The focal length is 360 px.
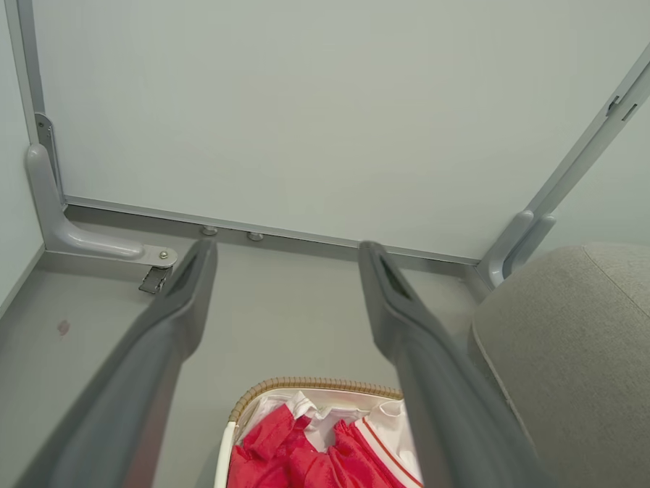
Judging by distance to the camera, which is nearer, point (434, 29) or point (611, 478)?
point (611, 478)

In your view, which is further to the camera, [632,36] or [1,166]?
[632,36]

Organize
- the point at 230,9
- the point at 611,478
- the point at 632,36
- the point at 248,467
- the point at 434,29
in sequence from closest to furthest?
the point at 248,467 < the point at 611,478 < the point at 230,9 < the point at 434,29 < the point at 632,36

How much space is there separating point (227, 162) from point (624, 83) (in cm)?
73.9

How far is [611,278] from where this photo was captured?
0.506 metres

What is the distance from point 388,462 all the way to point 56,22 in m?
0.730

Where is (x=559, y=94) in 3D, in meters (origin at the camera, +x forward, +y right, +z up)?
(0.665, 0.420, 0.270)

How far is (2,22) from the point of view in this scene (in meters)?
0.324

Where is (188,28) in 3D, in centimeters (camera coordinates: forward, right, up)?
(47.8, -19.7, 31.7)

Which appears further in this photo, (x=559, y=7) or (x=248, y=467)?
(x=559, y=7)

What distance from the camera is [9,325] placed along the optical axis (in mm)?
491

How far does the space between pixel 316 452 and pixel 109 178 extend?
0.571 metres

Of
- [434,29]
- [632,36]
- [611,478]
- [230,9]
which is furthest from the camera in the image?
[632,36]

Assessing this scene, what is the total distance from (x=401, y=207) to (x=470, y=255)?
26.4cm

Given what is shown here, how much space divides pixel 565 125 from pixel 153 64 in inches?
29.62

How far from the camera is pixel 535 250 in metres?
0.928

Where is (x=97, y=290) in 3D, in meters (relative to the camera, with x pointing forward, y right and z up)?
(0.590, -0.408, -0.084)

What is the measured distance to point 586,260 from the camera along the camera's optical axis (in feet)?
1.766

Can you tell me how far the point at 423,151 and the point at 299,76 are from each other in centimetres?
28.1

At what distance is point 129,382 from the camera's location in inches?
2.33

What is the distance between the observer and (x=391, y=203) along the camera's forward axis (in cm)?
76.6

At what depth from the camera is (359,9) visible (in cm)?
50.9

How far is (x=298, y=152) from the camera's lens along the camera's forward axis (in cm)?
64.7
